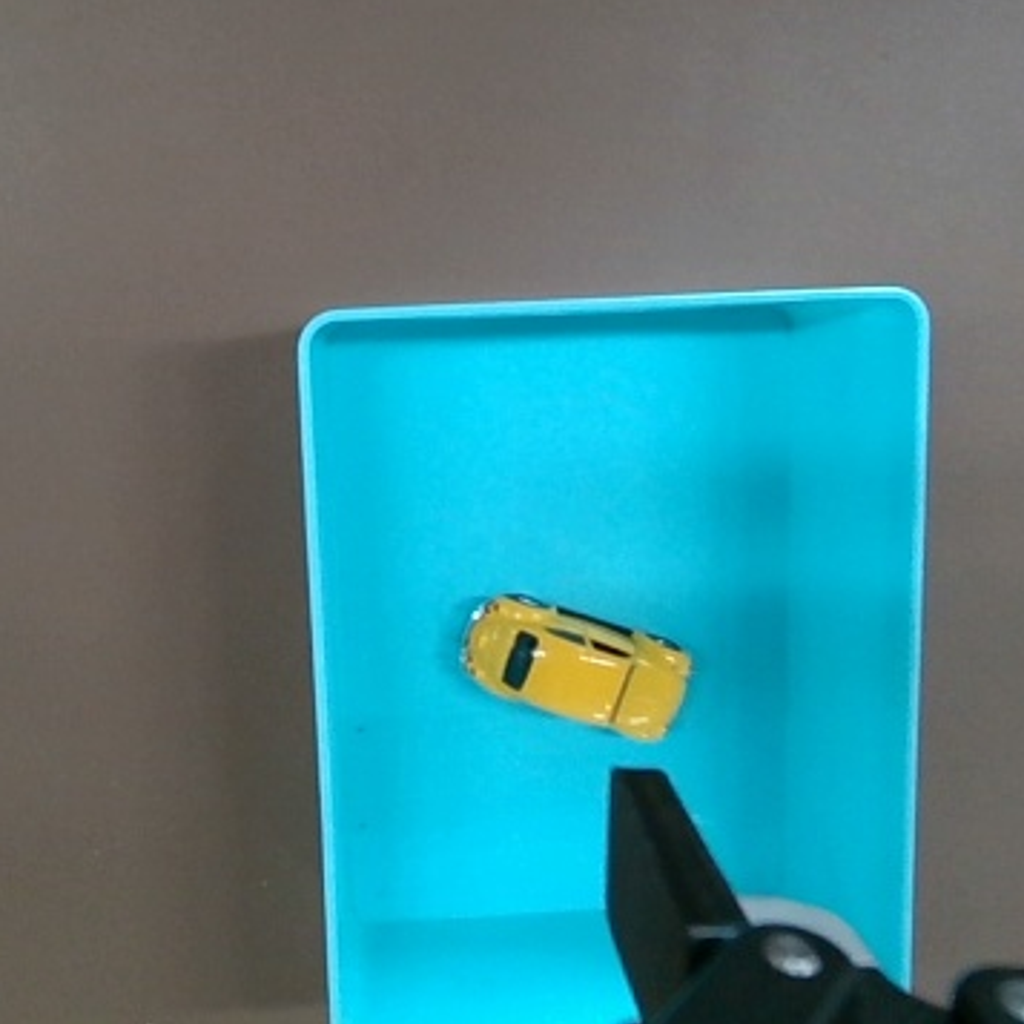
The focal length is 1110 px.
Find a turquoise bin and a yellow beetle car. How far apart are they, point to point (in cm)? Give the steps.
Turquoise bin: pixel (692, 471), depth: about 52.7 cm
Yellow beetle car: pixel (552, 658), depth: about 49.6 cm
Gap in the image plane: about 10.8 cm
Depth gap = 52.7 - 49.6 = 3.1 cm
Distance = sqrt(gap in the image plane^2 + depth gap^2) = sqrt(10.8^2 + 3.1^2) = 11.2 cm
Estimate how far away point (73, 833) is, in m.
0.534
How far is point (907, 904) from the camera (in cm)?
44.8
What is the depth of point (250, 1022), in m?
0.550
